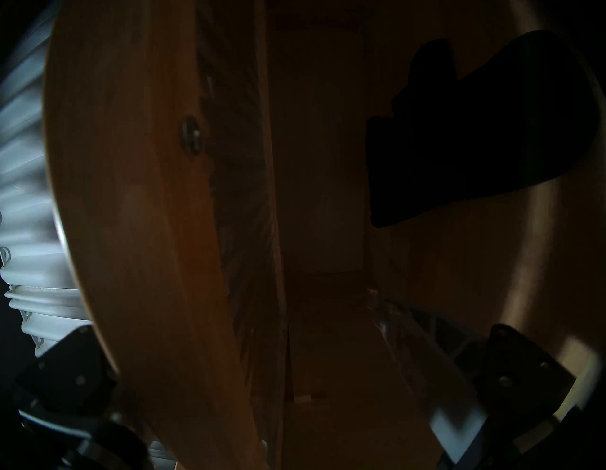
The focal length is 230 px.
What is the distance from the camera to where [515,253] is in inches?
4.75

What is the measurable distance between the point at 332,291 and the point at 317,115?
256 mm

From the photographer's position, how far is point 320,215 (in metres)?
0.362

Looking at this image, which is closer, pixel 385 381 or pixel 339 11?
pixel 385 381

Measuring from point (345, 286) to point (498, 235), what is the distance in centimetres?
23.1

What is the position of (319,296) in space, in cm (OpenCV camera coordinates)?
(2.9, 8.9, 32.0)

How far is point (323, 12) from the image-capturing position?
254 mm

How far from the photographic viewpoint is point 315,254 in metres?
0.373

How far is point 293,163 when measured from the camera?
0.340 metres

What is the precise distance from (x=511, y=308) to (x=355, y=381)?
135 mm

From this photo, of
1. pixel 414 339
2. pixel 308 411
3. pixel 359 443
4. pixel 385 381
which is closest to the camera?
pixel 414 339

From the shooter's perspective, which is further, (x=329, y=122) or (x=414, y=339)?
(x=329, y=122)

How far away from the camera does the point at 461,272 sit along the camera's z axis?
0.171 m

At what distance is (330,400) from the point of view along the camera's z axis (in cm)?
17.3

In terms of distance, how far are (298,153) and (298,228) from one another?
4.46 inches

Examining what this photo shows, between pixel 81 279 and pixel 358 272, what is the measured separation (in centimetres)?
37.3

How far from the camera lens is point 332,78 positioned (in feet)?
1.025

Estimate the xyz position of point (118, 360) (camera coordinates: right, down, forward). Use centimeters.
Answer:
(-4.4, 3.1, 4.8)

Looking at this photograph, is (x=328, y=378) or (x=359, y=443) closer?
(x=359, y=443)

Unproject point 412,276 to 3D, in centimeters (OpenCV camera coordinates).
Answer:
(12.3, 4.6, 24.4)

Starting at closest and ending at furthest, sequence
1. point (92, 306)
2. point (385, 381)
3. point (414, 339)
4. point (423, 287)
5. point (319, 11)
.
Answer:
point (92, 306)
point (414, 339)
point (385, 381)
point (423, 287)
point (319, 11)

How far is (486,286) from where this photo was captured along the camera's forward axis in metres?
0.144

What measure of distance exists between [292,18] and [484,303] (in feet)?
1.262
